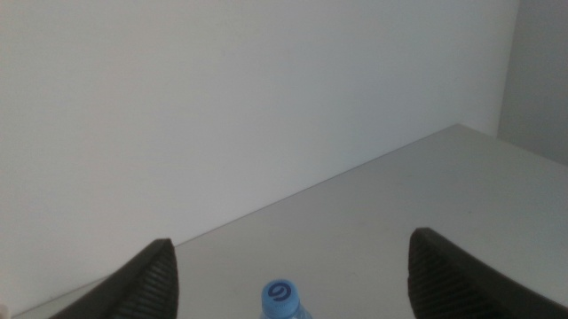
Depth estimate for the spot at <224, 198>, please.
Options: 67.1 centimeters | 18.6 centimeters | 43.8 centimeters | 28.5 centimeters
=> 67.1 centimeters
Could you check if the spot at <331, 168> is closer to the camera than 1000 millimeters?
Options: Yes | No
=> Yes
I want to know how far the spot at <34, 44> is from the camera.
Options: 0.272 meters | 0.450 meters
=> 0.450 meters
